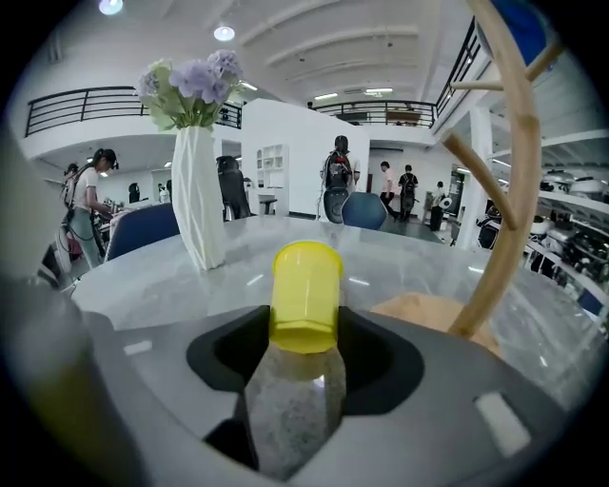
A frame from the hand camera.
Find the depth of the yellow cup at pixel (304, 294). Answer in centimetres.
Around 9.5 centimetres
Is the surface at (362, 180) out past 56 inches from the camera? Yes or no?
Yes
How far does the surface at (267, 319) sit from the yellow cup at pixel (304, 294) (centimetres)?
Around 3.1 centimetres
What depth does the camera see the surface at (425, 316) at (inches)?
Around 4.4 inches
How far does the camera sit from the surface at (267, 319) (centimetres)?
Around 8.8 centimetres
